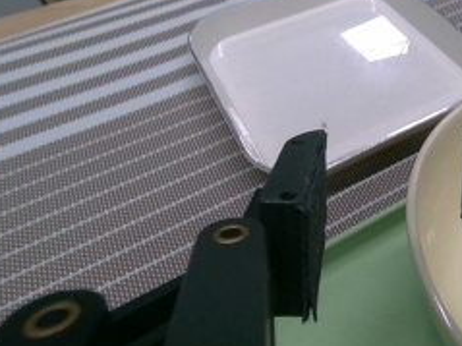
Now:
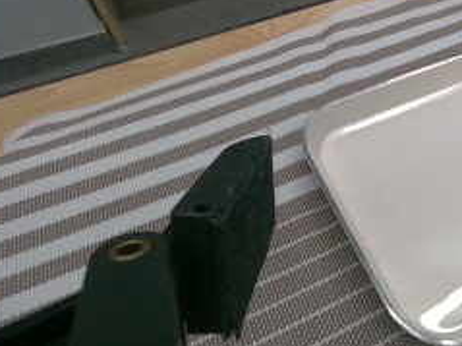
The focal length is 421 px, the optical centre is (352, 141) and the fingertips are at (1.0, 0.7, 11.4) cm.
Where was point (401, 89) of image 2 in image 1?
[287, 1]
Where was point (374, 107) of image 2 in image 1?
[261, 17]
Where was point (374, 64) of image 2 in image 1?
out of view
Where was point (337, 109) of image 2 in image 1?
[223, 18]
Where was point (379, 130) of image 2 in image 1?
[266, 38]
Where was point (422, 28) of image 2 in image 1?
out of view
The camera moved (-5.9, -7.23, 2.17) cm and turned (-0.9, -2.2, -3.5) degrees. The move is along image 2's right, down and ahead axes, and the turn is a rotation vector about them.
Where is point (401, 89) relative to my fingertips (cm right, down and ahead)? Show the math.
Same point in image 1: (287, 1)
Lens distortion: small
With the camera's turn undone = (287, 1) rotated by (0.9, 2.2, 3.5) degrees = (312, -9)
Parallax in y = -9 - 89 = -98 px
Pixels from centre = -9 - 141 = -150 px
Depth = (focal length * move down - pixels from centre * move ahead) / parallax = (421 * (-7.23) - (-150) * 2.17) / (-98) = (-3043.83 - (-325.5)) / (-98) = -2718.33 / (-98) = 27.7 cm
Right of the camera = (x - centre x) * depth / focal length = (401 - 352) * 27.7 / 421 = 3.2 cm
Down from the camera = (y - centre y) * depth / focal length = (89 - 141) * 27.7 / 421 = -3.4 cm
From the fingertips = (right, down, depth) - fingertips = (3.2, -3.4, 27.7) - (1.0, 0.7, 11.4) = (2.2, -4.1, 16.3) cm
Would closing now pinch that exact spot? no
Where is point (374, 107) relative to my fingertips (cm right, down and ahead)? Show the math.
Same point in image 1: (261, 17)
Lens distortion: small
With the camera's turn undone = (261, 17) rotated by (0.9, 2.2, 3.5) degrees = (285, 6)
Parallax in y = 6 - 107 = -101 px
Pixels from centre = 6 - 141 = -135 px
Depth = (focal length * move down - pixels from centre * move ahead) / parallax = (421 * (-7.23) - (-135) * 2.17) / (-101) = (-3043.83 - (-292.95)) / (-101) = -2750.88 / (-101) = 27.2 cm
Right of the camera = (x - centre x) * depth / focal length = (374 - 352) * 27.2 / 421 = 1.4 cm
Down from the camera = (y - centre y) * depth / focal length = (107 - 141) * 27.2 / 421 = -2.2 cm
From the fingertips = (right, down, depth) - fingertips = (1.4, -2.2, 27.2) - (1.0, 0.7, 11.4) = (0.4, -2.9, 15.8) cm
Would closing now pinch that exact spot? no
